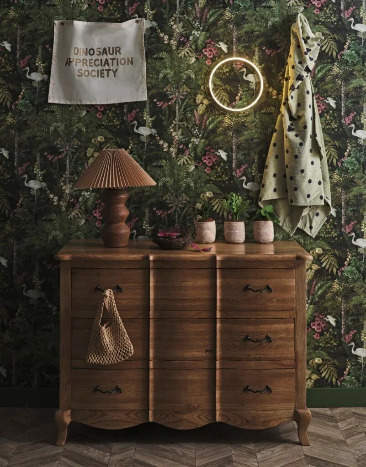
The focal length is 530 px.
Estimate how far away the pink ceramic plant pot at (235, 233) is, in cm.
290.4
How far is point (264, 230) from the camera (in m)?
2.908
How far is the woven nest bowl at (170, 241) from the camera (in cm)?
272.3
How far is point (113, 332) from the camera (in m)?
2.586
